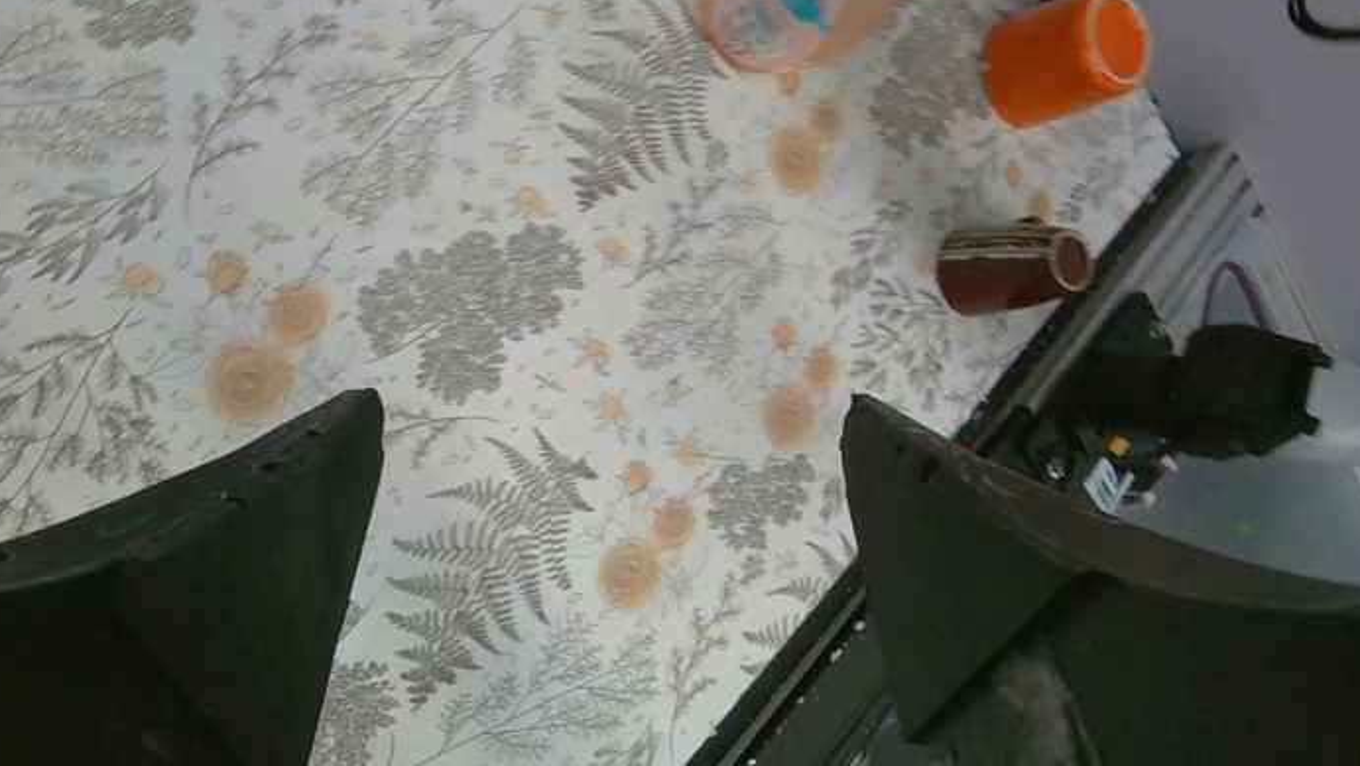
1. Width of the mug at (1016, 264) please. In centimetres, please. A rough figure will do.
Approximately 6 cm
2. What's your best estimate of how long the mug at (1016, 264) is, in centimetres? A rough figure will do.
Approximately 10 cm
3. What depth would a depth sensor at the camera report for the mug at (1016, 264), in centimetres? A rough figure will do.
Approximately 57 cm
